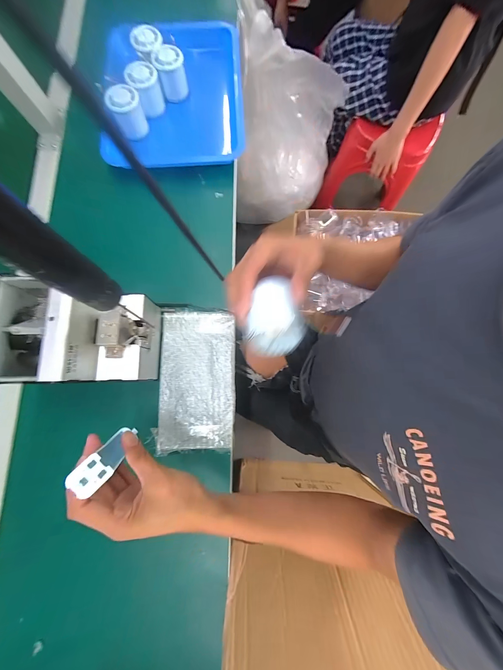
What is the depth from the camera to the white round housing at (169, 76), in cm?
45.7
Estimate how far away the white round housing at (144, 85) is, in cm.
45.1
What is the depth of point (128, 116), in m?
0.414
